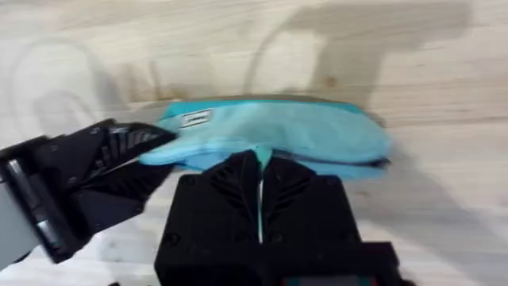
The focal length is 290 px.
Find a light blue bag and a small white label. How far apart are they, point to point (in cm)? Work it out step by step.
Light blue bag: at (323, 134), depth ~ 26.1 cm
Small white label: at (194, 118), depth ~ 29.9 cm
Offset in the image plane ~ 12.5 cm
Depth offset = 29.9 - 26.1 = 3.8 cm
Straight-line distance = sqrt(offset in the image plane**2 + depth offset**2) = sqrt(12.5**2 + 3.8**2) = 13.1 cm
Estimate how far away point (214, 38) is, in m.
0.315
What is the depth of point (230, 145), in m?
0.256
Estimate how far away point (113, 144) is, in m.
0.251
